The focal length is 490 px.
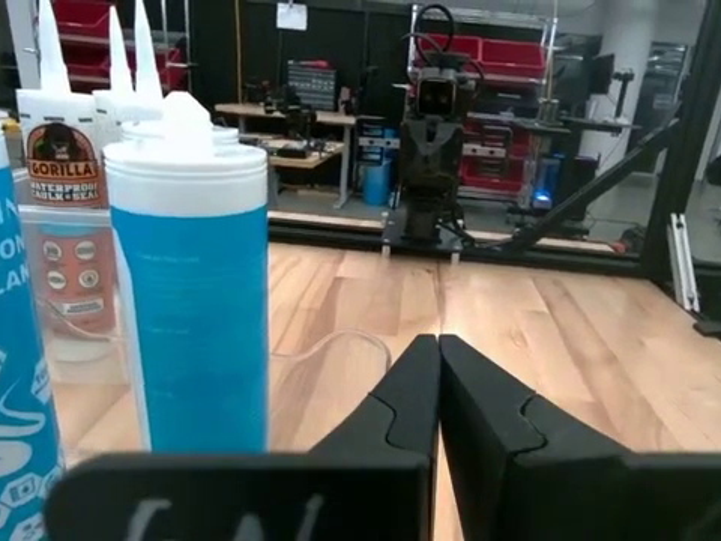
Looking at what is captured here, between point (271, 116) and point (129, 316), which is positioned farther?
point (271, 116)

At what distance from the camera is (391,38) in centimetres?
489.8

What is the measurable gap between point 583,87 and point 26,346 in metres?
5.122

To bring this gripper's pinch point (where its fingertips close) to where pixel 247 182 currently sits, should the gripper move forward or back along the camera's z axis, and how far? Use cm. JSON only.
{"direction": "forward", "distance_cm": 4.3}

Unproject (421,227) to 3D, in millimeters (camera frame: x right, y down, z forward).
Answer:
(96, -67, 760)

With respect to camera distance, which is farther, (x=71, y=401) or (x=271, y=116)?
(x=271, y=116)

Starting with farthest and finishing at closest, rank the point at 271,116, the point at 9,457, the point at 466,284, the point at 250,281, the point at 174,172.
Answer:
the point at 271,116 > the point at 466,284 > the point at 9,457 > the point at 250,281 > the point at 174,172

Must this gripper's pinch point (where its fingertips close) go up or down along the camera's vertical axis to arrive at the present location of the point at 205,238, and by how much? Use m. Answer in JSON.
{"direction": "up", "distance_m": 0.030}

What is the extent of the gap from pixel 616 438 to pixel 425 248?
427mm

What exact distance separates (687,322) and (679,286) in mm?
85

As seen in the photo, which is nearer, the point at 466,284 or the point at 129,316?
the point at 129,316

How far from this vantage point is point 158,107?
14.79 inches

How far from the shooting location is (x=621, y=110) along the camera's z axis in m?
4.170

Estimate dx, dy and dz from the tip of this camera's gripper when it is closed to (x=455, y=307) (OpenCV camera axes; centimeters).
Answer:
(10.0, 2.5, 48.2)

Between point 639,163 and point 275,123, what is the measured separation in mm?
4418

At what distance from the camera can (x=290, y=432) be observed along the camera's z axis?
36.4 cm

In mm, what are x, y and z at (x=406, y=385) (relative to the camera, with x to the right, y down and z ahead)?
(8, 19, 78)

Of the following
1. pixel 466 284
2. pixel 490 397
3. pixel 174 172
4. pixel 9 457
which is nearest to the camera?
pixel 490 397

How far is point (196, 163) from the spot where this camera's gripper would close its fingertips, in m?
0.090

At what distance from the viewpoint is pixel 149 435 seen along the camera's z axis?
0.187 meters

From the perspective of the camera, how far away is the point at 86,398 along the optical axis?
15.34 inches

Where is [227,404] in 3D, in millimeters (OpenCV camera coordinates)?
(-47, 48, 176)

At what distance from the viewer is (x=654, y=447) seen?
36.1 cm

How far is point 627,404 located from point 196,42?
564.5 centimetres

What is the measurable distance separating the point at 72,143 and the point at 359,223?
51.3 centimetres

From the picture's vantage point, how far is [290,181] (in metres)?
4.826

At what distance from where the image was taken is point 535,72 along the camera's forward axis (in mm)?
4644
